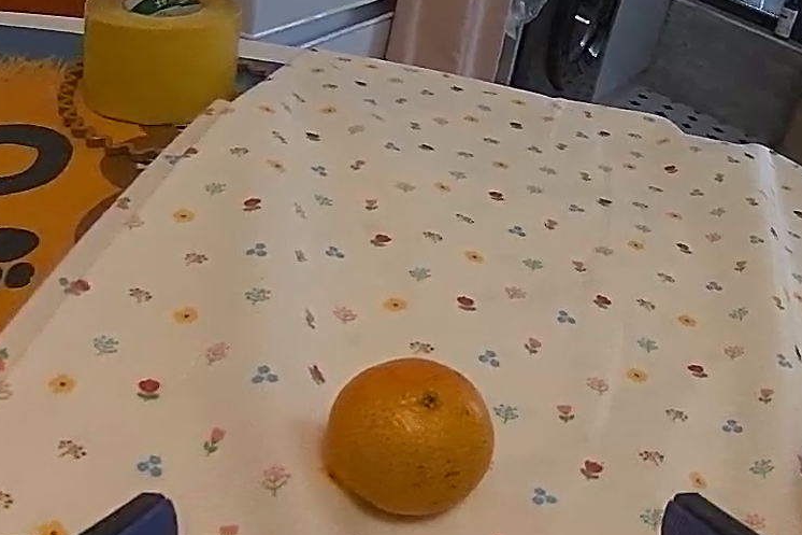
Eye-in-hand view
Thinking about the actual objects, which is larger, the whole orange at pixel x=407, y=436 or the yellow tape roll? Answer: yellow tape roll
If the gripper picked up the yellow tape roll, would it bring it closer to the camera or farther from the camera to place it at the whole orange at pixel x=407, y=436? Answer: closer
Which way, up or down in the image, would the yellow tape roll have to slide to end up at the whole orange at pixel x=407, y=436? Answer: down
Which way across the photo must the whole orange at pixel x=407, y=436 be dragged so that it reaches the yellow tape roll? Answer right or left. Answer: left
